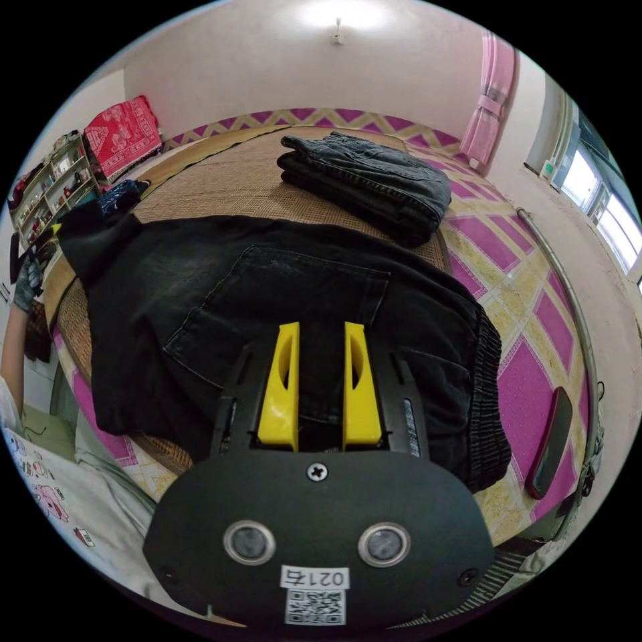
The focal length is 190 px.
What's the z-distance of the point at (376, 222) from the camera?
roughly 11.1 inches

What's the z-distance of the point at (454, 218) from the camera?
roughly 14.0 inches

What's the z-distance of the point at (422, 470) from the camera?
roughly 1.7 inches

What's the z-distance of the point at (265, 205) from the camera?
roughly 12.3 inches

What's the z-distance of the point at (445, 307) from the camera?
roughly 6.9 inches

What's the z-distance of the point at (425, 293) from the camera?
roughly 7.2 inches

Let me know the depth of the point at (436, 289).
roughly 7.1 inches

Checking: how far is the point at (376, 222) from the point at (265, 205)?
roughly 8.3 inches

